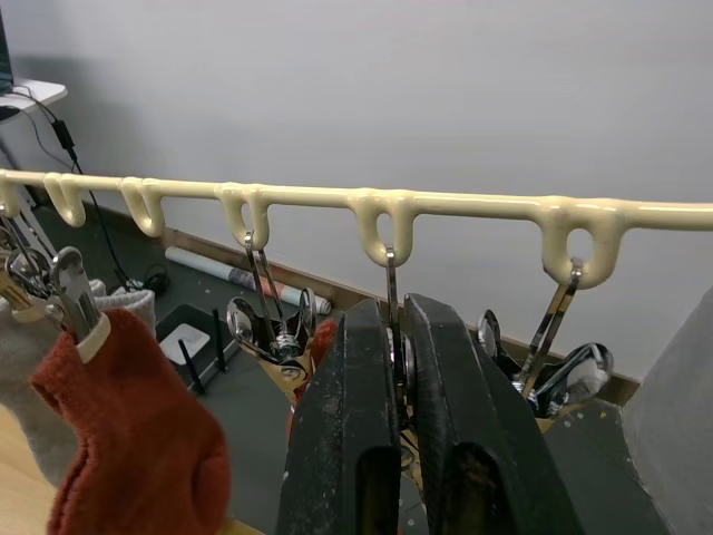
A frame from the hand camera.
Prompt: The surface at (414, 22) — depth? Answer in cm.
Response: The surface at (414, 22) has a depth from the camera of 73 cm.

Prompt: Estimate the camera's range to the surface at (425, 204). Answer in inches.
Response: From where the picture was taken, the surface at (425, 204) is about 4 in away.

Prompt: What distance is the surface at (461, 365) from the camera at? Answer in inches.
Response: The distance from the camera to the surface at (461, 365) is 3 in.

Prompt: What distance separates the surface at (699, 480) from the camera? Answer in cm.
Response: From the lens, the surface at (699, 480) is about 73 cm away.

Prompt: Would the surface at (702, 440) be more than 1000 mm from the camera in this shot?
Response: no

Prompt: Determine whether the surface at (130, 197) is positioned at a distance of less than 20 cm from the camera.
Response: yes

